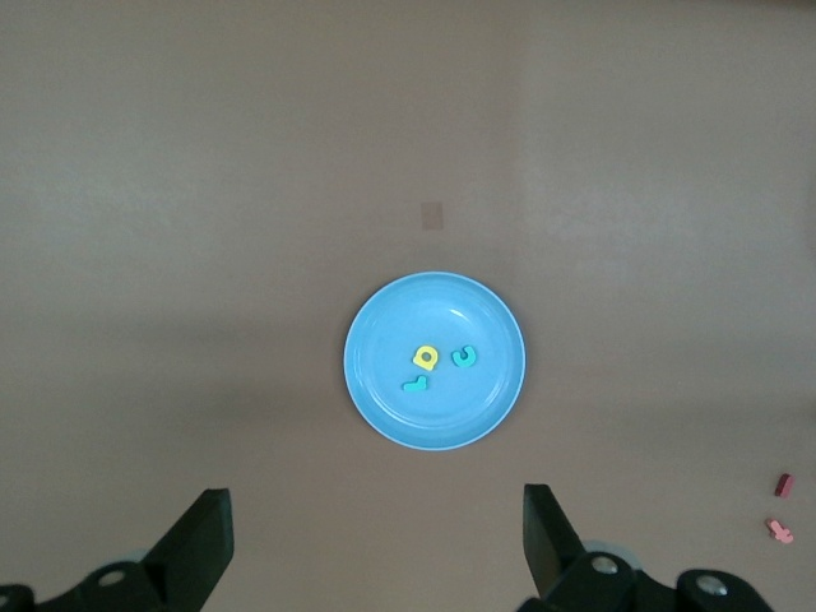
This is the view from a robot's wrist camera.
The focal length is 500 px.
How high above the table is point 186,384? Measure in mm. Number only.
0
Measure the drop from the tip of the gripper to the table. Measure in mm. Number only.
397
